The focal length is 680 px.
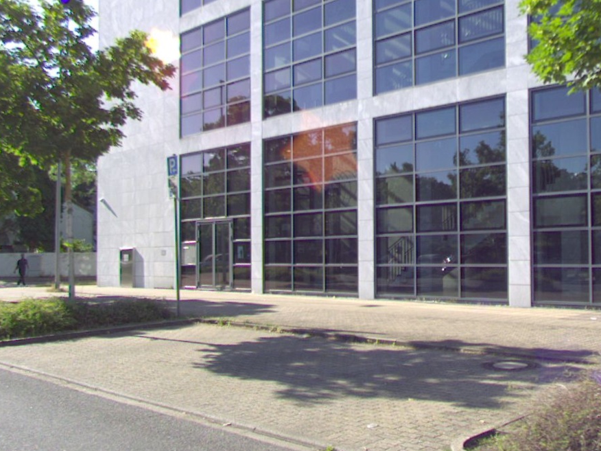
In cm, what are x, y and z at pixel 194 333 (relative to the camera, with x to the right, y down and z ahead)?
(-203, 206, 1380)

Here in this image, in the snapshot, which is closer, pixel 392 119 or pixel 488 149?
pixel 392 119

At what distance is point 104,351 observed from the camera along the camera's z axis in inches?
465

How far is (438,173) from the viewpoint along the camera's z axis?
1840 centimetres

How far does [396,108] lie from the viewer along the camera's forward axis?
64.3 ft

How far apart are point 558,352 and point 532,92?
8.76 metres

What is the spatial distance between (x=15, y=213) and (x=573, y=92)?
23.5 meters

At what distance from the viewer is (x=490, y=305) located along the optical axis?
671 inches

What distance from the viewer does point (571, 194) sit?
15.4 metres

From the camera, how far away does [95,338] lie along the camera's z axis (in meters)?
13.4

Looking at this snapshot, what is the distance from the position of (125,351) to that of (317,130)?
12.0m

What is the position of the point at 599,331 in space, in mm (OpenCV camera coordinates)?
(5270, 1828, 11499)

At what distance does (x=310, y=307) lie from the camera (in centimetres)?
1900

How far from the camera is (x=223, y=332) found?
13819mm

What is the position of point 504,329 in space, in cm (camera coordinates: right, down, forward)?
(376, 187, 1222)

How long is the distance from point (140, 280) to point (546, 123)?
63.7ft

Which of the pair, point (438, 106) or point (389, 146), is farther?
point (389, 146)

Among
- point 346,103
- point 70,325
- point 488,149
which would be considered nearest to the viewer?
point 70,325

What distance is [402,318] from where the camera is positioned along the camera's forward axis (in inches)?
589

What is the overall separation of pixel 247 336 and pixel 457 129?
8.47 m

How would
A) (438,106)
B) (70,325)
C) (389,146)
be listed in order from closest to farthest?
1. (70,325)
2. (438,106)
3. (389,146)

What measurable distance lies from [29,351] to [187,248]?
1551cm

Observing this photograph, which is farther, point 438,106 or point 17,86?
point 438,106
